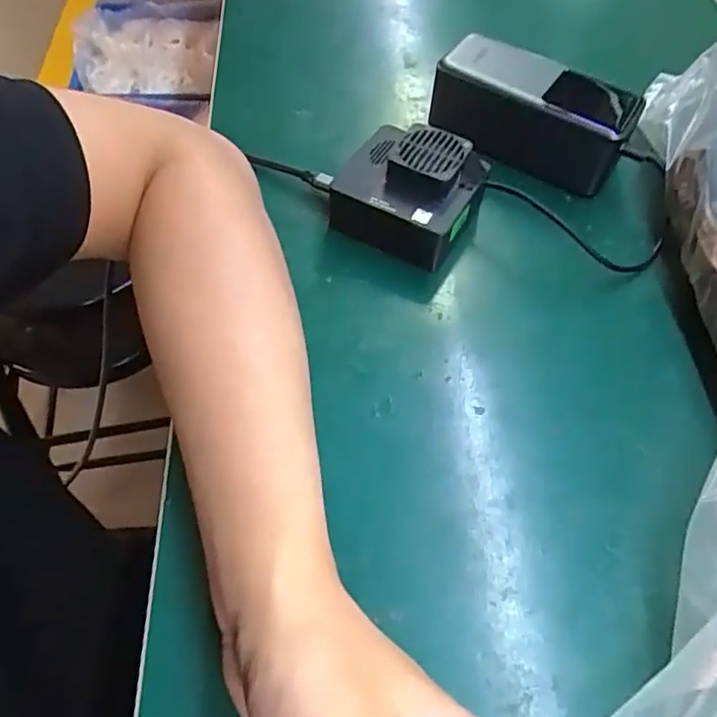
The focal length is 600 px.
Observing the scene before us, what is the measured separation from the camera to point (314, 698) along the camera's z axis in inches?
6.70

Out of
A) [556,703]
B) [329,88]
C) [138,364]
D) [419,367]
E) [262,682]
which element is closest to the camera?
[262,682]

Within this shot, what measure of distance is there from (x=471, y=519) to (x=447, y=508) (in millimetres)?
12

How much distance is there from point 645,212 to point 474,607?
0.900ft

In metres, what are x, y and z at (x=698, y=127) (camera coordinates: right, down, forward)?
(0.215, -0.146, 0.377)

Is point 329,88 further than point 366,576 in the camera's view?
Yes

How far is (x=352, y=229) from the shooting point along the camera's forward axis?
1.211 ft

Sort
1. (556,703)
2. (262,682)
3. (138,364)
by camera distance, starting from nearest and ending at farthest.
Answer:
(262,682), (556,703), (138,364)

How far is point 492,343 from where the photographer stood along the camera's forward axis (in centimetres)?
33.8

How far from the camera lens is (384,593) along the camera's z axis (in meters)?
0.255

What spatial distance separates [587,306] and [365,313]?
0.463 ft

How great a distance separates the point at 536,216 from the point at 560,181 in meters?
0.031

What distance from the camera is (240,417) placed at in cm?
23.1

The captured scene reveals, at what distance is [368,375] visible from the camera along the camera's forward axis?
1.038 feet

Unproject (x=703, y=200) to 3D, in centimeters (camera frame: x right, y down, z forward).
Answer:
(20.0, -9.2, 34.6)

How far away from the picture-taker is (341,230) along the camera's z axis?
14.72 inches

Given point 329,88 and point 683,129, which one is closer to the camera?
point 683,129

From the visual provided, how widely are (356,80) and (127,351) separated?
43.4cm

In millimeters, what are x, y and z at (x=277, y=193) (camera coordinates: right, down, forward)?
(-53, -108, 391)

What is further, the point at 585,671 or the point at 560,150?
the point at 560,150

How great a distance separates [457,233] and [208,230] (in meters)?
0.158

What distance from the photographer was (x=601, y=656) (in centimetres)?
24.9

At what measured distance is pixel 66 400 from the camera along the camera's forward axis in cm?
80.5
